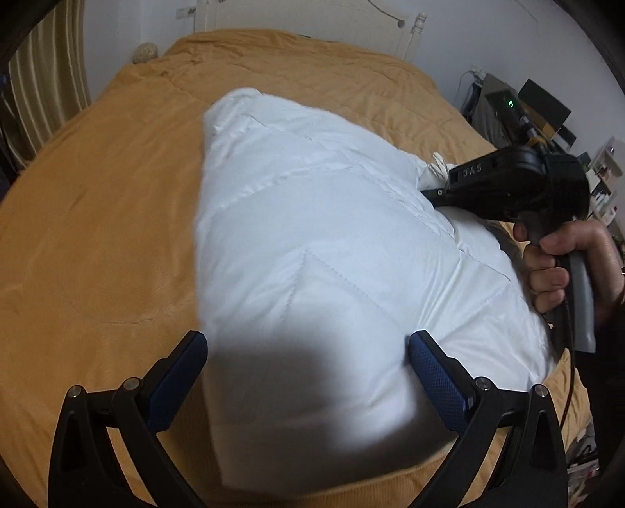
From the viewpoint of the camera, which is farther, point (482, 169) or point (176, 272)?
point (176, 272)

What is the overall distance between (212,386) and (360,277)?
0.288 ft

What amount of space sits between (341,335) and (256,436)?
0.194 ft

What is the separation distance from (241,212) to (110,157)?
1.063 feet

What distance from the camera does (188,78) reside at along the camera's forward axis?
1.600 feet

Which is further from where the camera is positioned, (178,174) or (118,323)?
(178,174)

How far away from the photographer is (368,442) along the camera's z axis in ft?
0.257

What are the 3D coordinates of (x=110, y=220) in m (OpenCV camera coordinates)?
(-0.212, -0.044, 0.196)

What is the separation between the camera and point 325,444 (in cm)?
7.8

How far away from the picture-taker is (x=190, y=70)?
0.536 m

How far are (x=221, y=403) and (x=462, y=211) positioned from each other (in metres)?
0.242

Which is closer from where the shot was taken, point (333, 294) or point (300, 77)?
point (333, 294)

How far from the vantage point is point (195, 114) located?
0.351 meters

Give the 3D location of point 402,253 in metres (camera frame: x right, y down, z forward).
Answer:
(0.052, -0.004, 0.121)

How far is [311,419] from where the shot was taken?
0.083m

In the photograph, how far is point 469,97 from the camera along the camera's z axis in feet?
4.183

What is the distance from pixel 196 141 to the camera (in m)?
0.295

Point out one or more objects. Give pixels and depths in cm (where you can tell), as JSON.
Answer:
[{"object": "white headboard", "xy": [312, 19]}, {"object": "orange bedspread", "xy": [97, 234]}, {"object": "white puffy quilted coat", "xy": [320, 242], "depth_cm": 11.2}]
